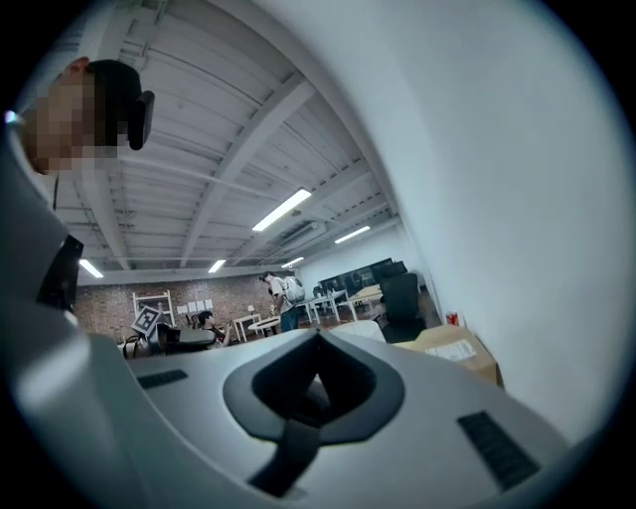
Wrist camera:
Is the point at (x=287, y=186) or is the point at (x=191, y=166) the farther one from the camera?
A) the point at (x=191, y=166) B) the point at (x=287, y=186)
B) the point at (x=287, y=186)
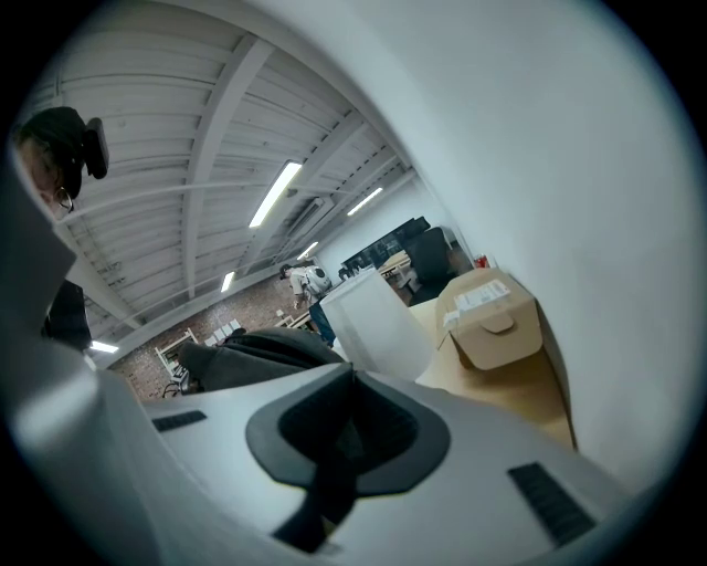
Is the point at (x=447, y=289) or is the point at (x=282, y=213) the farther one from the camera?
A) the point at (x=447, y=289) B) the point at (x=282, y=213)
B) the point at (x=282, y=213)
